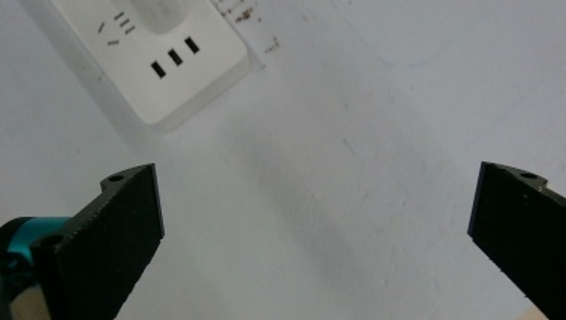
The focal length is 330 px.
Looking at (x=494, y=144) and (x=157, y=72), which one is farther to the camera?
(x=494, y=144)

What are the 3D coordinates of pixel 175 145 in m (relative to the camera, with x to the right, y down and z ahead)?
(-0.079, -0.011, 0.240)

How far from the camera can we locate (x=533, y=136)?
25.4cm

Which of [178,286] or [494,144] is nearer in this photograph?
[178,286]

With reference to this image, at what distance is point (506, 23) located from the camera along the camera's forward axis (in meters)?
0.261

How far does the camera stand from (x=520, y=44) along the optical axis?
0.260 metres

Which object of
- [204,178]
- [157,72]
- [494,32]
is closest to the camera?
[157,72]

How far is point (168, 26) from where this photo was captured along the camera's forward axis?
21.8 cm

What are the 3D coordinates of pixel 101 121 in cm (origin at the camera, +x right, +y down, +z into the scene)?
(-13.5, -2.8, 23.8)

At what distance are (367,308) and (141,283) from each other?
0.536 feet

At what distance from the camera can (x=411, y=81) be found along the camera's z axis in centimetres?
25.3

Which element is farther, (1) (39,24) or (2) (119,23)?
(1) (39,24)

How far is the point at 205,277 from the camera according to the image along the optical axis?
9.19 inches

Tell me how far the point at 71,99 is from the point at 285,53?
16.4 centimetres

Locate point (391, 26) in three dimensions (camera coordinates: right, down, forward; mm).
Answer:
(86, -106, 256)

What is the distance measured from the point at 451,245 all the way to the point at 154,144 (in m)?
0.233

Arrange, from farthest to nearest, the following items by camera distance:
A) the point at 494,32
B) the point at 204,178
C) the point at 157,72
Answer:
the point at 494,32 → the point at 204,178 → the point at 157,72

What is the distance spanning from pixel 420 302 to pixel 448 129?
13.2 cm

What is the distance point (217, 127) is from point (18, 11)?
0.579 feet

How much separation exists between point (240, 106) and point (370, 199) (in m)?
0.120

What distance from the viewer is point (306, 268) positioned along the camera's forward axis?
23.8cm

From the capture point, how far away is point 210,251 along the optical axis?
23.5cm

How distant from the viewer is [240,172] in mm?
240
